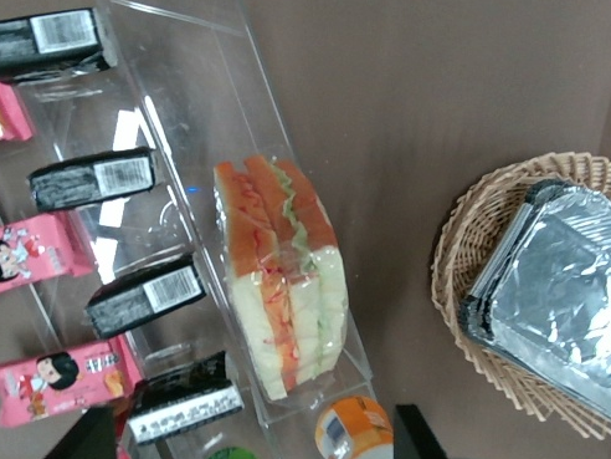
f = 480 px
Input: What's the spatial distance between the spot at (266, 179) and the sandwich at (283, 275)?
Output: 7.8 centimeters
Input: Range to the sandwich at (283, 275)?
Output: 20.2 centimeters
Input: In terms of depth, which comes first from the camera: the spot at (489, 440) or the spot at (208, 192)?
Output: the spot at (208, 192)
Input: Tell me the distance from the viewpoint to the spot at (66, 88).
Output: 40.4 centimeters
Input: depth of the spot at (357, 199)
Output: 46.1 centimeters
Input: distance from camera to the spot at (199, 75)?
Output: 42.3 centimeters
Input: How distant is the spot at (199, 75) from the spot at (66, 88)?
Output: 11.3 centimeters
